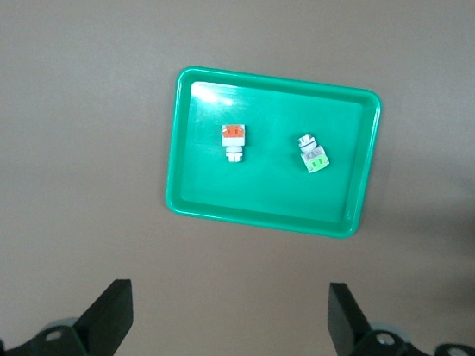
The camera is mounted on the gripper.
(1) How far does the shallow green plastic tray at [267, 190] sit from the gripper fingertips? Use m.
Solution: 0.437 m
